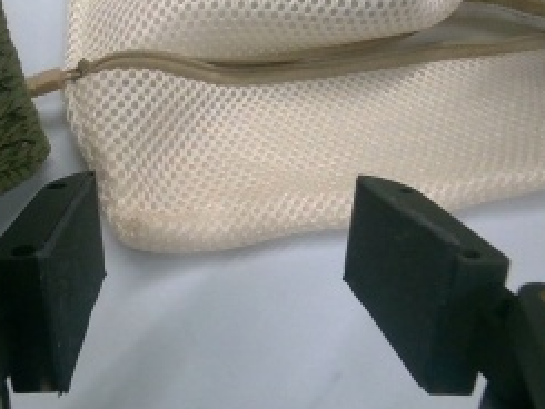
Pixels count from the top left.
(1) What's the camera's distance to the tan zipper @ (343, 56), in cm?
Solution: 21.5 cm
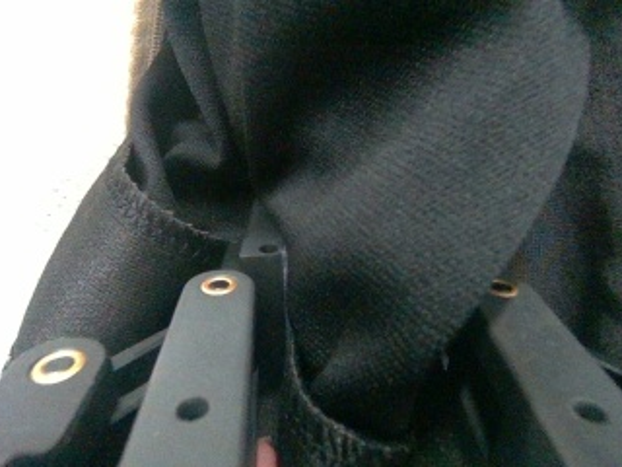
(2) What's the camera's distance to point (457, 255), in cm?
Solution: 6.7 cm
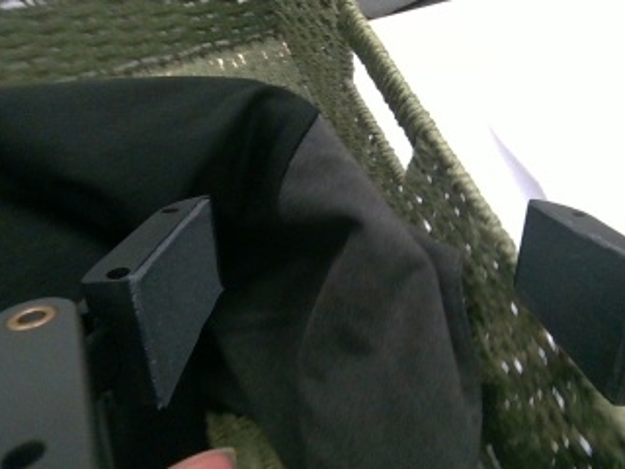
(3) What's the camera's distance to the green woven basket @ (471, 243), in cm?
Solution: 16.0 cm
